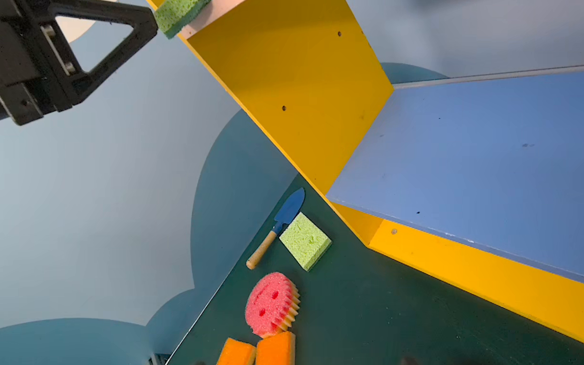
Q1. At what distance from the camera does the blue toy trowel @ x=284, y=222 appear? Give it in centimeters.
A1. about 73.3 cm

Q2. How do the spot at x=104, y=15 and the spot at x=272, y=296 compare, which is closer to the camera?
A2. the spot at x=104, y=15

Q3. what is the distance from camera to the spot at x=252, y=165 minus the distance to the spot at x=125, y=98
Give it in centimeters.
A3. about 16.5 cm

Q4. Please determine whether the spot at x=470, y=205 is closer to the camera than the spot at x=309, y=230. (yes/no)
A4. yes

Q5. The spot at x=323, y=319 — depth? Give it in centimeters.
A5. about 51.6 cm

